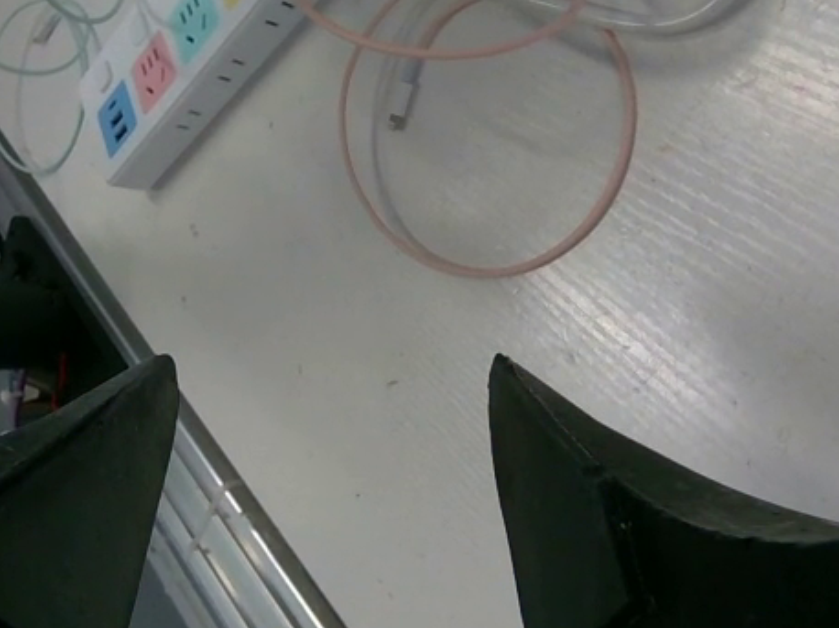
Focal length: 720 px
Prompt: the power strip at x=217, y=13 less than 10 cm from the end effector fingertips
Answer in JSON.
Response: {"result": false}

